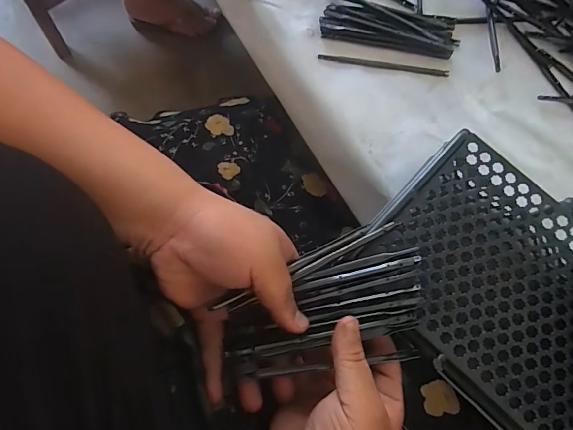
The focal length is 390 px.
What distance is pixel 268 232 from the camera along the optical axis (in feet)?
0.840

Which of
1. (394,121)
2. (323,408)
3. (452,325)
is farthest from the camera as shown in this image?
(394,121)

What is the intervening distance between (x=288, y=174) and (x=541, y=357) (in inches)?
11.48

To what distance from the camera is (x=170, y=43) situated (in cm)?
99.5

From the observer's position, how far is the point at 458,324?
269mm

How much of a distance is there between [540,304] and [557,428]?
0.079 m

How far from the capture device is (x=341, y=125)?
38.8cm

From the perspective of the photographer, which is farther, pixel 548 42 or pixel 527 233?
pixel 548 42

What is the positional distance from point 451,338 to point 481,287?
0.137 ft

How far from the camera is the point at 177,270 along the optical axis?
25.6 cm

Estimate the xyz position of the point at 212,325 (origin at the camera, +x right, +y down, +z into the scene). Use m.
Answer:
(-0.052, 0.078, 0.280)

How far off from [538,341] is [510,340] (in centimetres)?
1.9

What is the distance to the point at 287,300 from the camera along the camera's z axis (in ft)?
0.828

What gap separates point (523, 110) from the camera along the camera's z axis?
385mm

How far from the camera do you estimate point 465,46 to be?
1.327 ft

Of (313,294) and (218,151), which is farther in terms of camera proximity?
(218,151)

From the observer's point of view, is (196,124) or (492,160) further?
(196,124)

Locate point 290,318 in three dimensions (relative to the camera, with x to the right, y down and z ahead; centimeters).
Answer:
(0.3, 6.7, 25.5)

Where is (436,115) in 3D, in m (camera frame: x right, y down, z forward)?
(0.151, -0.100, 0.390)

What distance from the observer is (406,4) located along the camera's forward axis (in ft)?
1.367

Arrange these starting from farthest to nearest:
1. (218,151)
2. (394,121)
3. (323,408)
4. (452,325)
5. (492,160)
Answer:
(218,151) → (394,121) → (492,160) → (452,325) → (323,408)

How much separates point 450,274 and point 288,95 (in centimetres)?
24.5

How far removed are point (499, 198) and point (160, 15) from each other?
94.9 cm
